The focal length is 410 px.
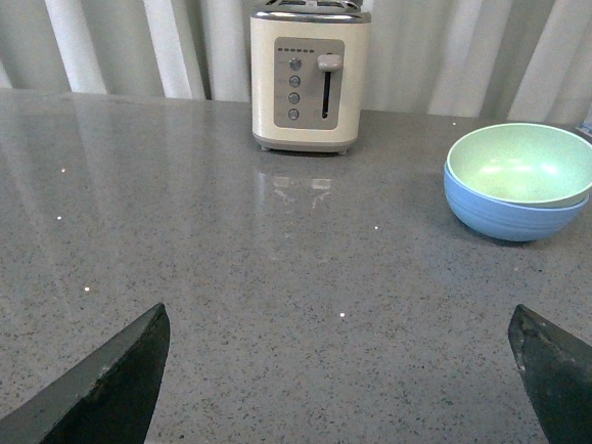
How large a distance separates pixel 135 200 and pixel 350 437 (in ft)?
1.161

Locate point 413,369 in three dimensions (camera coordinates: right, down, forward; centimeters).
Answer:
(7.8, 9.8, 26.7)

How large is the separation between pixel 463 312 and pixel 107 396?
30.1cm

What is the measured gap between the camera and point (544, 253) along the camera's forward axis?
397mm

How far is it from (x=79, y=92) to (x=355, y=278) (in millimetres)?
755

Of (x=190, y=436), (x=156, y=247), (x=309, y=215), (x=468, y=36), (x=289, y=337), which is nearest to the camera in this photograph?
(x=190, y=436)

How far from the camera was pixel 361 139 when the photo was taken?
66.4 cm

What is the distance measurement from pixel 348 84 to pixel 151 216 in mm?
289

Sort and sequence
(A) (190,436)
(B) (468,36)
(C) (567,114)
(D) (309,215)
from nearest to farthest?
(A) (190,436)
(D) (309,215)
(B) (468,36)
(C) (567,114)

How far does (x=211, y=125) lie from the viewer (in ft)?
2.269

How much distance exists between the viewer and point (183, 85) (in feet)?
2.596

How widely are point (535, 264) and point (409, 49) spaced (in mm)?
493

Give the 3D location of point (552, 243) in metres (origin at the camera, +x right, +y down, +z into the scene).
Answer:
(0.263, 0.023, 0.413)

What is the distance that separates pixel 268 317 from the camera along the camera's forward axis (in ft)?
1.009

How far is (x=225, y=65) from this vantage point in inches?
30.07

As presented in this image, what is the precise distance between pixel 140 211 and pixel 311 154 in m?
0.260

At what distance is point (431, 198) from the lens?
1.606 ft

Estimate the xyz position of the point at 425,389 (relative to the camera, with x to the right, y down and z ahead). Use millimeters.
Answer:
(82, 106, 254)

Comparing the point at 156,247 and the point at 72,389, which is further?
the point at 156,247

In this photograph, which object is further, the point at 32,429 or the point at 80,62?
the point at 80,62

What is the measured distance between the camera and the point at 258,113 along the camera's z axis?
0.557m

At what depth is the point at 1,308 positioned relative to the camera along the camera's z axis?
30.7 cm

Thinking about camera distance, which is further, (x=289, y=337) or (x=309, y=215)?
(x=309, y=215)
